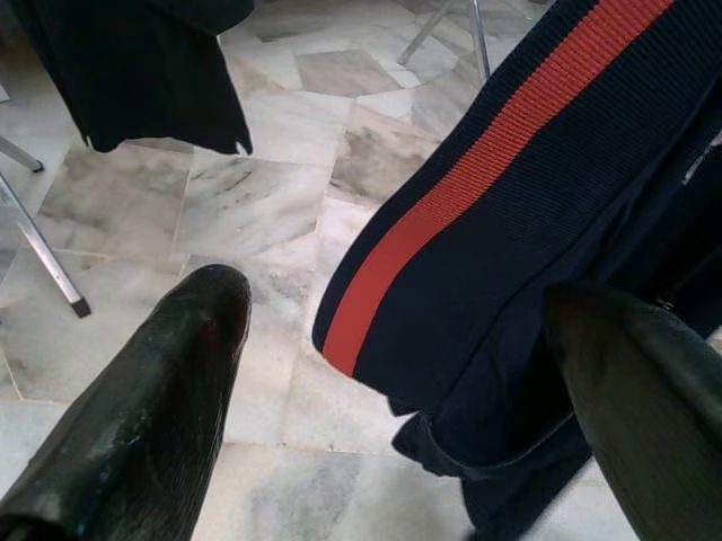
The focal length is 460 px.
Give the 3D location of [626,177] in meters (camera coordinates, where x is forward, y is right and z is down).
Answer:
(0.092, 0.053, -0.019)

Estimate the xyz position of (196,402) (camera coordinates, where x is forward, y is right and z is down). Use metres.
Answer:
(0.070, -0.026, 0.021)

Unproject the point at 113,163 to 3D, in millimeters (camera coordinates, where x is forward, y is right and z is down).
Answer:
(1091, -608, -254)

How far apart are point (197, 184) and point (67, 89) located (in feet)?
1.10

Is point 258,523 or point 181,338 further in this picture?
point 258,523

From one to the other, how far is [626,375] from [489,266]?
4.7 centimetres

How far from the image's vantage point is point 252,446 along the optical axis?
2.468 ft

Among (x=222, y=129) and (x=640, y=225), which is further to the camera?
(x=222, y=129)

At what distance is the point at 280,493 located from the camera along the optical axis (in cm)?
71.9

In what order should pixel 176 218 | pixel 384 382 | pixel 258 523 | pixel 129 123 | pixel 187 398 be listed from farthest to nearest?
pixel 176 218
pixel 129 123
pixel 258 523
pixel 384 382
pixel 187 398

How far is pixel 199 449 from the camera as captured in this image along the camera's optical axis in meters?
0.07

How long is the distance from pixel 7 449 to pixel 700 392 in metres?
0.95

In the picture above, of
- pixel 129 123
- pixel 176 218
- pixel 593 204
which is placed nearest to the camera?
pixel 593 204

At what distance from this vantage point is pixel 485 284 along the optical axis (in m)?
0.12

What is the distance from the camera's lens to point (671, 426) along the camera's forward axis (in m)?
0.06

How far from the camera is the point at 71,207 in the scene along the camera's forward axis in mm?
1004

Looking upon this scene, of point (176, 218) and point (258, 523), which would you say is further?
point (176, 218)

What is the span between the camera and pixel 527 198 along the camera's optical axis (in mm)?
98

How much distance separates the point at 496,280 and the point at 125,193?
1105 mm

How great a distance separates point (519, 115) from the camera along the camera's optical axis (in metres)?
0.09

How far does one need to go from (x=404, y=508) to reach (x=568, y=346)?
2.380 feet

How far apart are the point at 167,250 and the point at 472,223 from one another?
0.96 m

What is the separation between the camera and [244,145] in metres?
0.90
